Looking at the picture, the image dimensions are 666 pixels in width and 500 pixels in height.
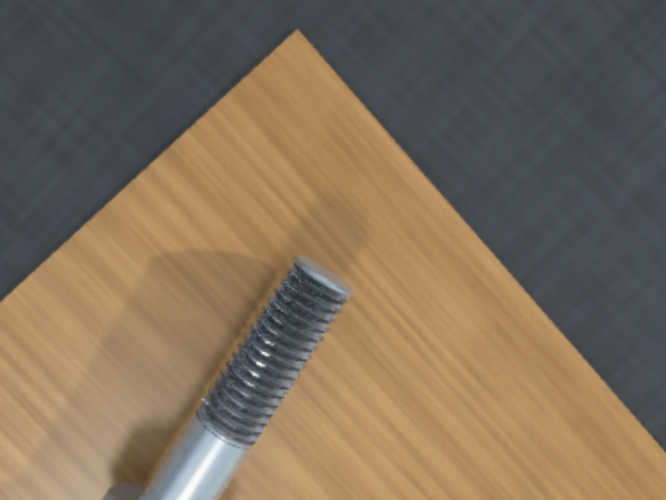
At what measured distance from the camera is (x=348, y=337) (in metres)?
0.27

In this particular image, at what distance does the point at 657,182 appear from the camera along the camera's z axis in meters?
0.27

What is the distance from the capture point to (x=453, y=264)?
26.6 cm

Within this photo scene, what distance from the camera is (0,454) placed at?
269 mm

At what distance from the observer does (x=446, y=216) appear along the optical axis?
26.3cm

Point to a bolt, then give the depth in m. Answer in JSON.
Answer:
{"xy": [212, 447], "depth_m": 0.242}

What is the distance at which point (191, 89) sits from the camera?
0.835 ft

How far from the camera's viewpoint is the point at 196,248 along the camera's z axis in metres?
0.26
